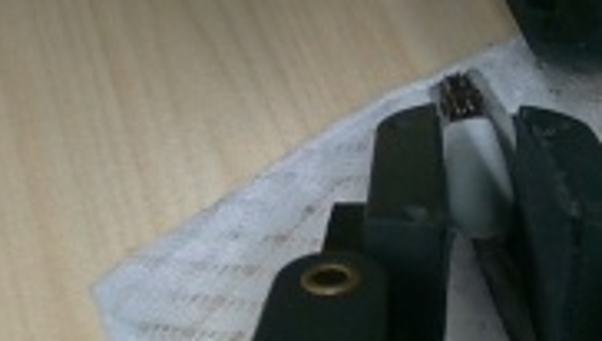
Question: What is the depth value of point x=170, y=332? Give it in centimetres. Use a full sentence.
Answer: The depth of point x=170, y=332 is 13.1 cm.

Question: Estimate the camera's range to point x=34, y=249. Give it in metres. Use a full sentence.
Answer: Measured from the camera, point x=34, y=249 is 0.147 m away.

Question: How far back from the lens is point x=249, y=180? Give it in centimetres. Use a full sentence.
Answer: Measured from the camera, point x=249, y=180 is 13.4 cm away.

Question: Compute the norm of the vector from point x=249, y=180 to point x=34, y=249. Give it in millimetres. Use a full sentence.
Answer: The direct distance between point x=249, y=180 and point x=34, y=249 works out to 45 mm.

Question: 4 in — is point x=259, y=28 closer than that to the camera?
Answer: Nope

